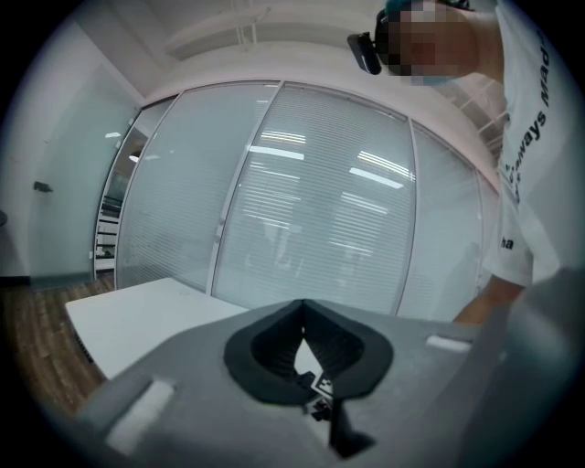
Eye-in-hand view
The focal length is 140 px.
<question>What's the distance to the surface at 253,282 from the camera position? Round it.</question>
<answer>69 cm</answer>
<question>what is distance of the surface at 368,228 to the camera
Round it.</question>
<answer>72 cm</answer>
<question>distance from camera to the surface at 173,247? Round it.</question>
<answer>69 cm</answer>
<question>Give me the range from the camera to the surface at 237,197. Round it.</question>
<answer>72 cm</answer>
<question>how far the surface at 250,125 from the surface at 253,282
Round it.</question>
<answer>99 cm</answer>
<question>Depth reading at the surface at 395,173? Round it.</question>
<answer>75 cm</answer>
<question>Find the depth of the surface at 418,234. Round it.</question>
<answer>72 cm</answer>
<question>Tell me how far into the scene the surface at 250,125 sits, measured from the camera. Round it.</question>
<answer>76 cm</answer>
